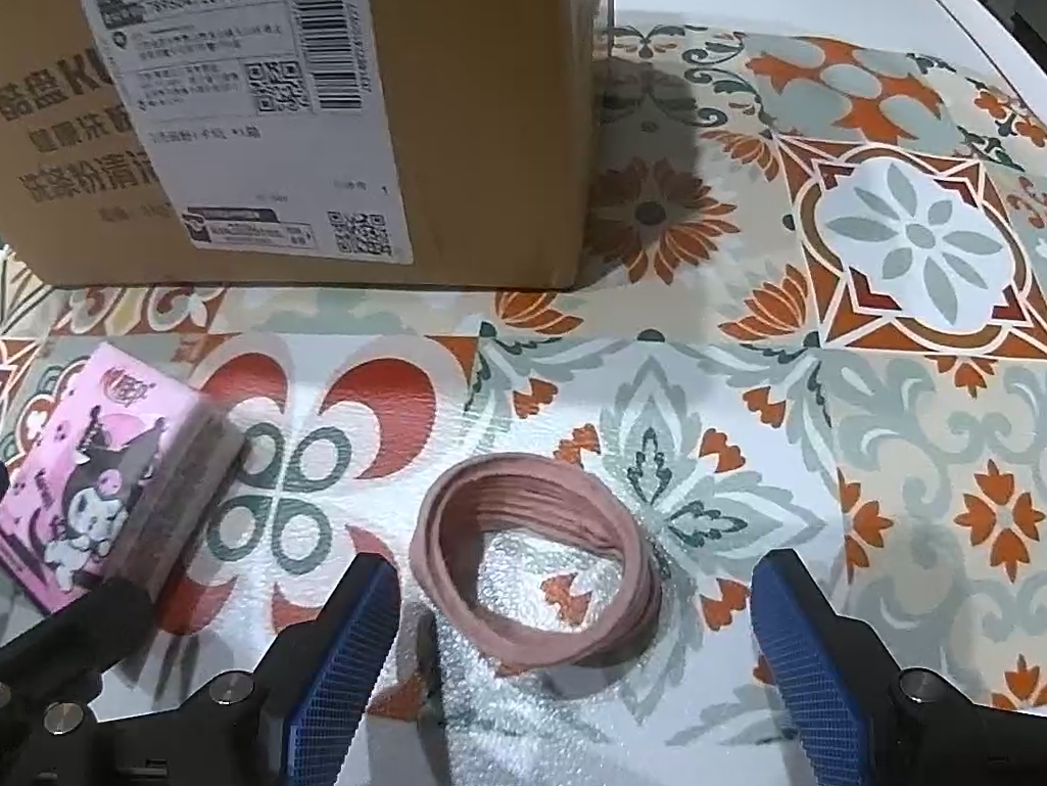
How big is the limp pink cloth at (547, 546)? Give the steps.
True size ≈ 4.0 cm
Edges: (457, 627), (609, 492)
Apparent size = √((609 − 457)² + (627 − 492)²) = 203 px
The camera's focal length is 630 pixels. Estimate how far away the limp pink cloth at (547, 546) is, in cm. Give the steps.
Depth = focal length × true size / apparent size = 630 × 4.0 / 203 = 12.4 cm
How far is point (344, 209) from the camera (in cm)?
14.5
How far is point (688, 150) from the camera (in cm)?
20.2
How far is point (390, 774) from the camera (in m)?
0.108
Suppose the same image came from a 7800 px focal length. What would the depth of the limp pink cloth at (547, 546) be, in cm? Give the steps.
Depth = focal length × true size / apparent size = 7800 × 4.0 / 203 = 153.7 cm
